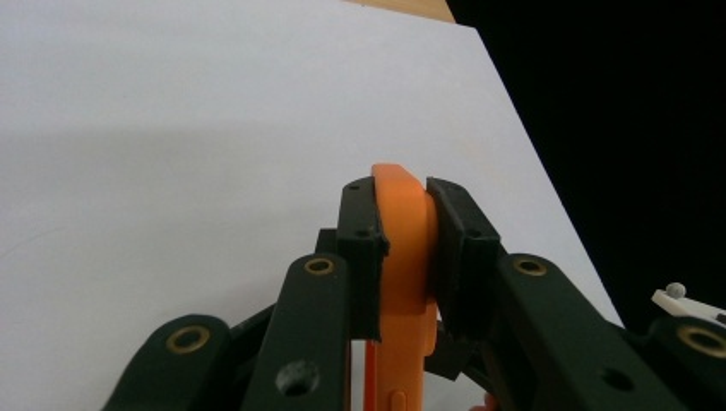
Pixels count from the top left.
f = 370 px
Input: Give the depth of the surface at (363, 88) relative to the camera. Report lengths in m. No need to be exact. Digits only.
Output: 0.31
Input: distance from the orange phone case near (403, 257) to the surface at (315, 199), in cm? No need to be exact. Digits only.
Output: 16
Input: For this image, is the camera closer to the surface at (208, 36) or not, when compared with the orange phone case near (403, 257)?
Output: no
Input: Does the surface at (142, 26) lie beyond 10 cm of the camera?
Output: yes
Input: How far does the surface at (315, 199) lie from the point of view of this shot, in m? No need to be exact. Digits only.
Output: 0.24
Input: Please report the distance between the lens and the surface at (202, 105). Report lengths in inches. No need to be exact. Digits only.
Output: 9
